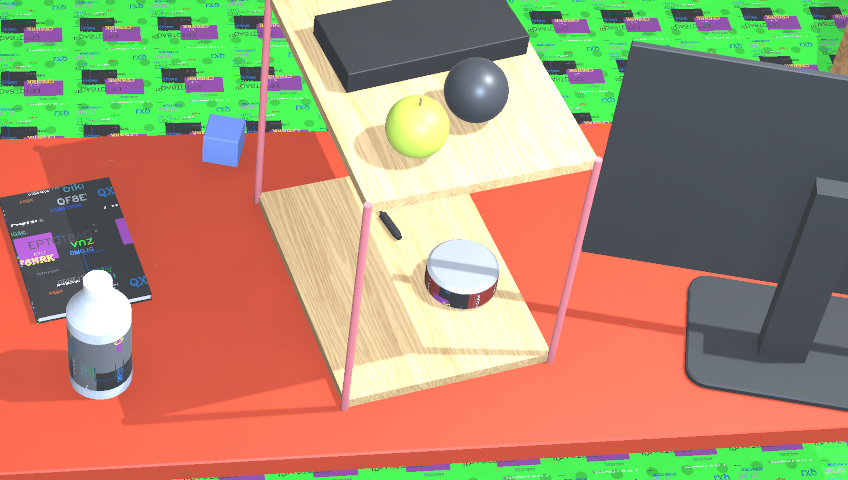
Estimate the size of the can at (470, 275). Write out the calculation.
True size ≈ 8.3 cm
Opposite edges: (426, 268), (497, 280)
Apparent size = √((497 - 426)² + (280 - 268)²) = 72 px
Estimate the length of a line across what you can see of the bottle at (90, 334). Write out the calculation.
True size ≈ 6.7 cm
Opposite edges: (67, 334), (131, 334)
Apparent size = 131 - 67 = 64 px
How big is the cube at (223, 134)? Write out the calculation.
True size ≈ 5.7 cm
Opposite edges: (219, 163), (227, 116)
Apparent size = √((227 - 219)² + (163 - 116)²) = 48 px
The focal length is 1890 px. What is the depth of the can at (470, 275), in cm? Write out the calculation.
Distance from the camera = focal length · true size / apparent size = 1890 · 8.3 / 72 = 217.9 cm
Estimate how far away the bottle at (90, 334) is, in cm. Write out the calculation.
Distance from the camera = focal length · true size / apparent size = 1890 · 6.7 / 64 = 197.9 cm
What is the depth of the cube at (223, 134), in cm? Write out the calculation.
Distance from the camera = focal length · true size / apparent size = 1890 · 5.7 / 48 = 224.4 cm
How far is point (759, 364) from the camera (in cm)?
217.5
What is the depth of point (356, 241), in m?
2.24
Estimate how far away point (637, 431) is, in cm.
210.3
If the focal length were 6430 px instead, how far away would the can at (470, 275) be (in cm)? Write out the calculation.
Distance from the camera = focal length · true size / apparent size = 6430 · 8.3 / 72 = 741.2 cm
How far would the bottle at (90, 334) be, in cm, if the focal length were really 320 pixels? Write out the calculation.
Distance from the camera = focal length · true size / apparent size = 320 · 6.7 / 64 = 33.5 cm
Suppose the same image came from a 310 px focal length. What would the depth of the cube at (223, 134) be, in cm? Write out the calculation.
Distance from the camera = focal length · true size / apparent size = 310 · 5.7 / 48 = 36.8 cm
